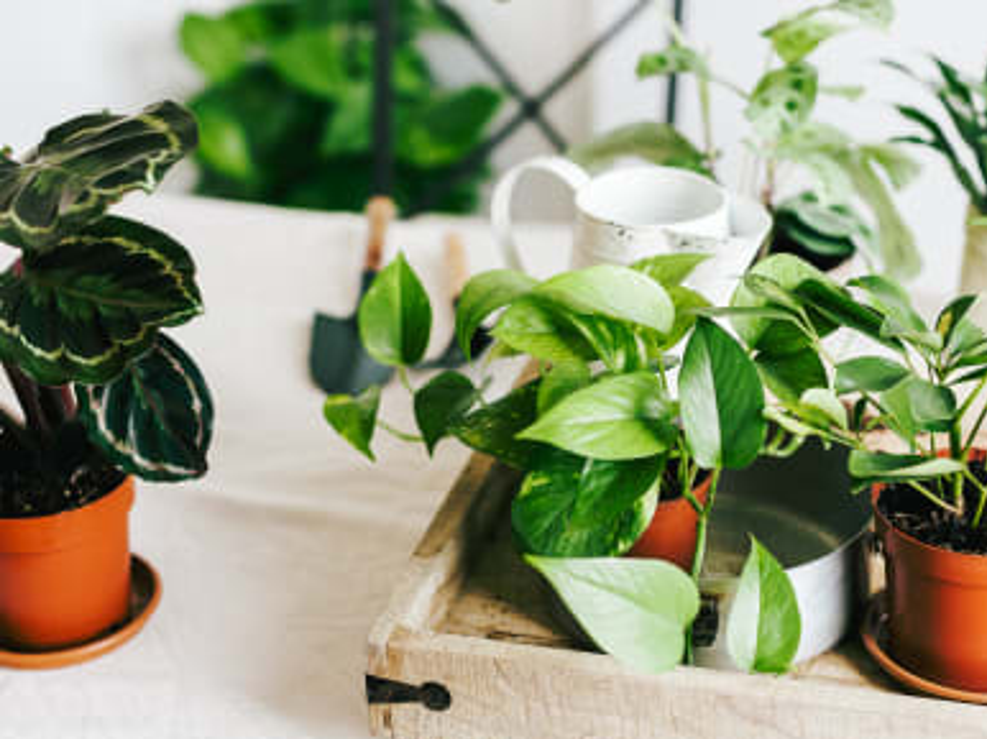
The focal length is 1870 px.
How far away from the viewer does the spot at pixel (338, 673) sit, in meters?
around 1.186 meters

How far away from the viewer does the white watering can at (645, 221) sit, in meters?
around 1.292 meters

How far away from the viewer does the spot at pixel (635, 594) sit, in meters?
around 0.986 meters

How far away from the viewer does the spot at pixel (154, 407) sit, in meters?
around 1.134 meters

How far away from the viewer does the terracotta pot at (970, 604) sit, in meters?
around 1.037 meters

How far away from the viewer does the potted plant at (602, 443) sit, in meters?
around 0.980 meters

